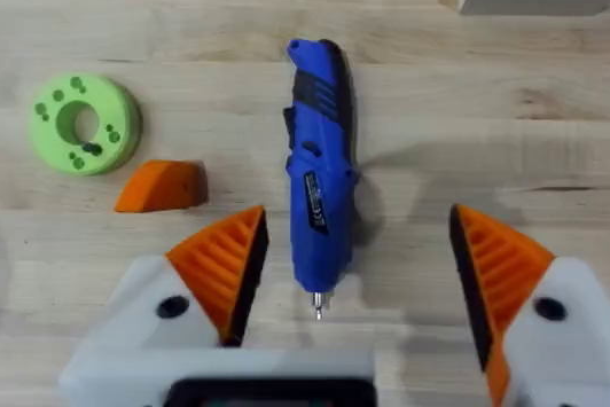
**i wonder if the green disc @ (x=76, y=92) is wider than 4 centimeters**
yes

